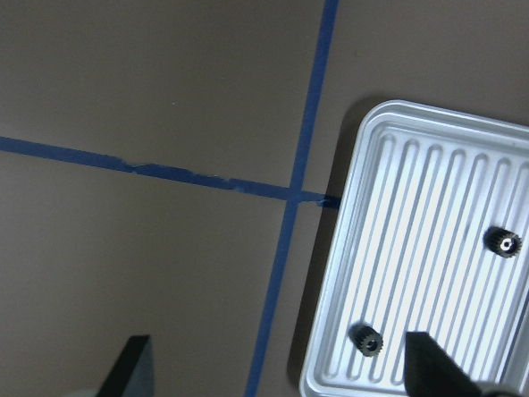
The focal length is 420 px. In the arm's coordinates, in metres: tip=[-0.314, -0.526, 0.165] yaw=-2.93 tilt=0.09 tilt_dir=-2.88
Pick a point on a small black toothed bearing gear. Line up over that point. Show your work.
Small black toothed bearing gear: pixel (502, 241)
Spot straight below the gripper: (241, 243)
Gap right in the image ≈ 0.212 m
Gap up in the image ≈ -0.006 m
Image right, in the arm's axes = (cos(yaw), sin(yaw)) = (cos(-2.93), sin(-2.93)) = (-0.978, -0.210)
Image up, in the arm's axes = (-sin(yaw), cos(yaw)) = (0.210, -0.978)
Move = gap right × image right + gap up × image up = 0.212 × (-0.978, -0.210) + (-0.006) × (0.210, -0.978) = (-0.209, -0.039) m
Target = tip + move = (-0.314, -0.526) + (-0.209, -0.039) = (-0.523, -0.565) m
Distance to move = √((-0.209)² + (-0.039)²) = 0.213 m
Lined up before moving (within 0.02 m)? 0.213 ≥ 0.02, so no
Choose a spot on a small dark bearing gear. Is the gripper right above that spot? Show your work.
Small dark bearing gear: pixel (369, 342)
Spot straight below the gripper: (241, 243)
Gap right in the image ≈ 0.105 m
Gap up in the image ≈ -0.088 m
Image right, in the arm's axes = (cos(yaw), sin(yaw)) = (cos(-2.93), sin(-2.93)) = (-0.978, -0.210)
Image up, in the arm's axes = (-sin(yaw), cos(yaw)) = (0.210, -0.978)
Move = gap right × image right + gap up × image up = 0.105 × (-0.978, -0.210) + (-0.088) × (0.210, -0.978) = (-0.121, 0.064) m
Target = tip + move = (-0.314, -0.526) + (-0.121, 0.064) = (-0.435, -0.462) m
Distance to move = √((-0.121)² + 0.064²) = 0.137 m
Lined up (within 0.02 m)? 0.137 ≥ 0.02, so no
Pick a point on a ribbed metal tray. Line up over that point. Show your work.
Ribbed metal tray: pixel (438, 175)
Spot straight below the gripper: (241, 243)
Gap right in the image ≈ 0.159 m
Gap up in the image ≈ 0.050 m
Image right, in the arm's axes = (cos(yaw), sin(yaw)) = (cos(-2.93), sin(-2.93)) = (-0.978, -0.210)
Image up, in the arm's axes = (-sin(yaw), cos(yaw)) = (0.210, -0.978)
Move = gap right × image right + gap up × image up = 0.159 × (-0.978, -0.210) + 0.050 × (0.210, -0.978) = (-0.145, -0.082) m
Target = tip + move = (-0.314, -0.526) + (-0.145, -0.082) = (-0.459, -0.608) m
Distance to move = √((-0.145)² + (-0.082)²) = 0.167 m
Lined up before moving (within 0.02 m)? 0.167 ≥ 0.02, so no
